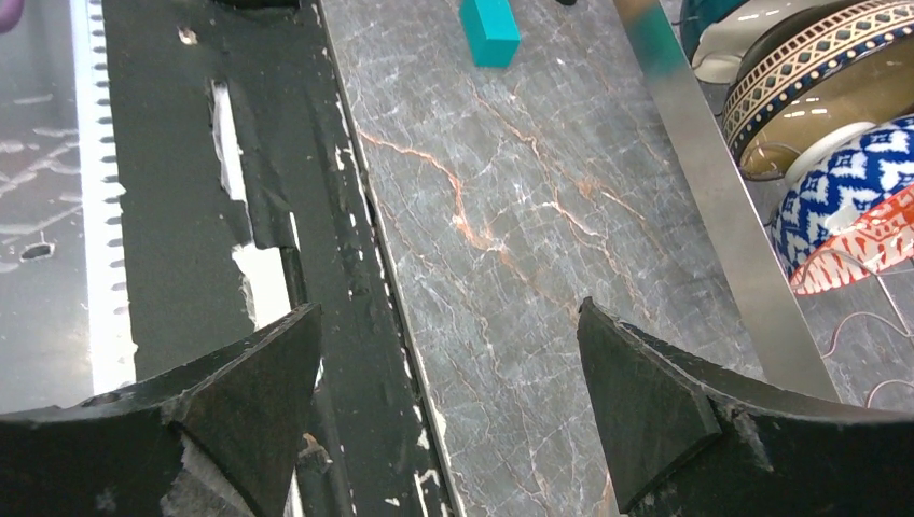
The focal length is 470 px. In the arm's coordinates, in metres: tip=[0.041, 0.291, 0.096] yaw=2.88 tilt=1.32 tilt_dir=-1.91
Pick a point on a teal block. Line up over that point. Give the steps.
Teal block: pixel (499, 51)
Going straight down, the gripper lands at: (403, 364)
Gap right in the picture ~ 0.051 m
Gap up in the picture ~ 0.203 m
Picture right, in the arm's axes = (cos(yaw), sin(yaw)) = (cos(2.88), sin(2.88)) = (-0.966, 0.259)
Picture up, in the arm's axes = (-sin(yaw), cos(yaw)) = (-0.259, -0.966)
Move = gap right * picture right + gap up * picture up = 0.051 * (-0.966, 0.259) + 0.203 * (-0.259, -0.966) = (-0.102, -0.183) m
Target = tip + move = (0.041, 0.291) + (-0.102, -0.183) = (-0.061, 0.108) m
Length of the move = sqrt((-0.102)**2 + (-0.183)**2) = 0.210 m
Lined up before moving (within 0.02 m)? 0.210 >= 0.02, so no
